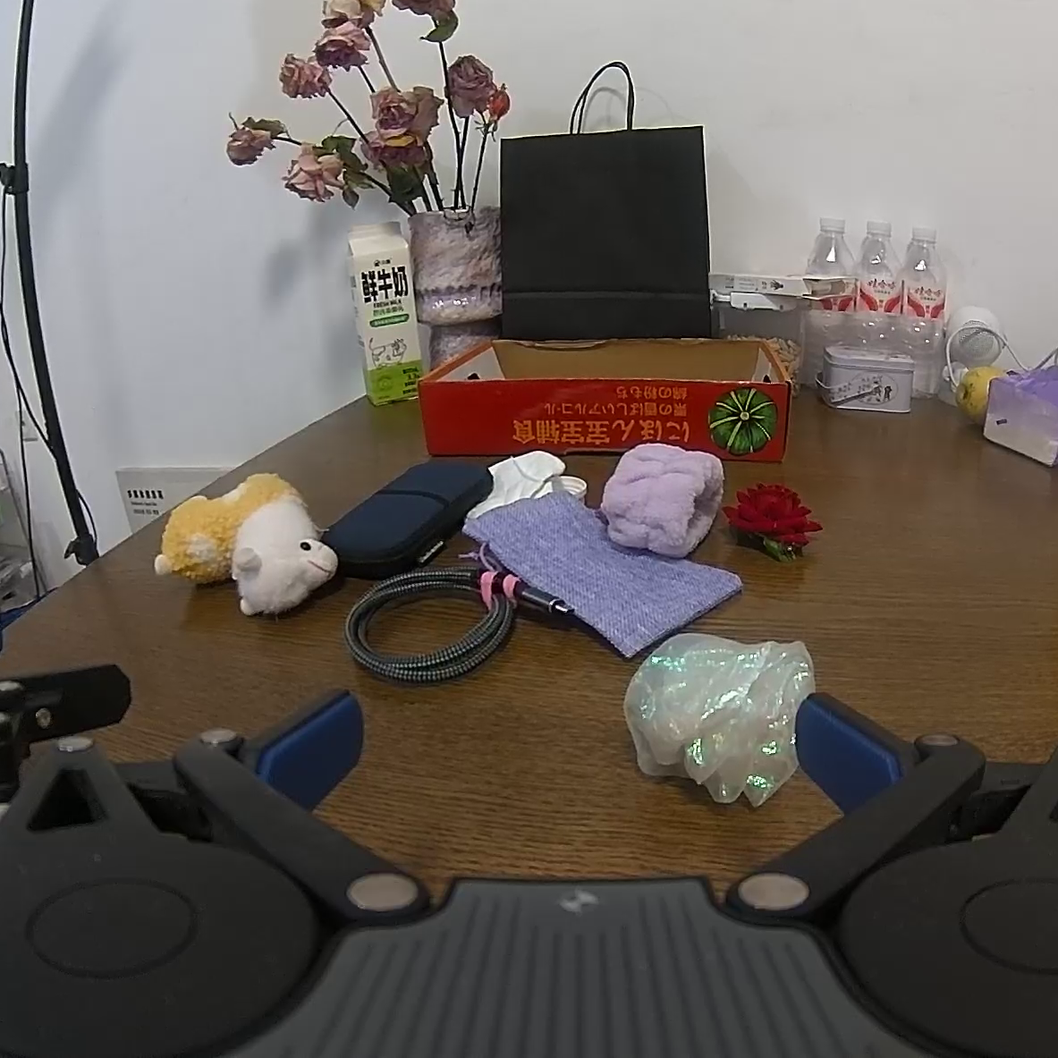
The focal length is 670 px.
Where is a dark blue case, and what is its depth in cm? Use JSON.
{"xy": [404, 518], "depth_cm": 42.0}
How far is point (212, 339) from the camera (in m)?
1.035
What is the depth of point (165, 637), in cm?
34.6
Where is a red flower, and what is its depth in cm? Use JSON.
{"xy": [772, 518], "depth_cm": 40.2}
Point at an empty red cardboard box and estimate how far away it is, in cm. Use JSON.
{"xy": [606, 424], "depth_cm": 57.0}
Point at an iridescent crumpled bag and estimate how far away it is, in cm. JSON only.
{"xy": [718, 710], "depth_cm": 21.2}
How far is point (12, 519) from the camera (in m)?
1.360
